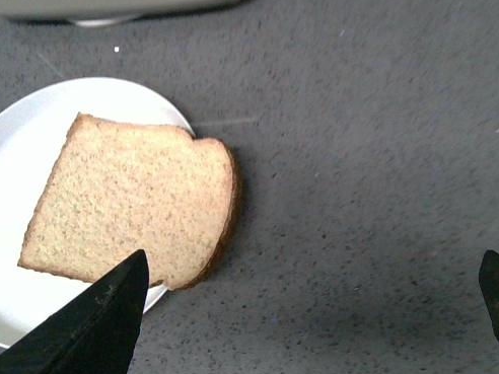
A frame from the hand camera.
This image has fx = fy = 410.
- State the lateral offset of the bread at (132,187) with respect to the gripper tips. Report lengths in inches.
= left by 3.8
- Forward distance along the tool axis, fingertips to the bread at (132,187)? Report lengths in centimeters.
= 13.8
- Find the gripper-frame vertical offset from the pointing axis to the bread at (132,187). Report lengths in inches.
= down by 2.6
